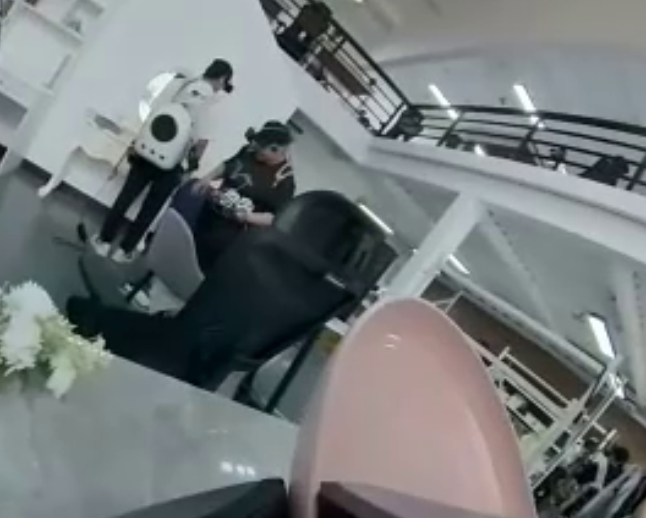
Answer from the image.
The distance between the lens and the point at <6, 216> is 194.4 cm.
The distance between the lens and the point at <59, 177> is 272.3 cm.
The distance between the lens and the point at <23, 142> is 250.5 cm.
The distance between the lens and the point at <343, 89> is 533.3 cm.
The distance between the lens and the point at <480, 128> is 449.7 cm.
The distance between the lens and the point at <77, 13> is 235.1 cm.
